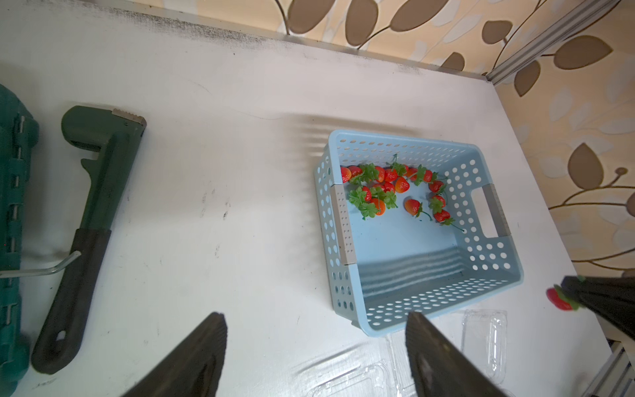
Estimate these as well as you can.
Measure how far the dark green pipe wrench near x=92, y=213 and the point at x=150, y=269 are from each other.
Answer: About 0.070 m
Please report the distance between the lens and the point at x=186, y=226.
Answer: About 0.248 m
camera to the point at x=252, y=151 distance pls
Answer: About 0.304 m
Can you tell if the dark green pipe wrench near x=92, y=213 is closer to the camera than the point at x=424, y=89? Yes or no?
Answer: Yes
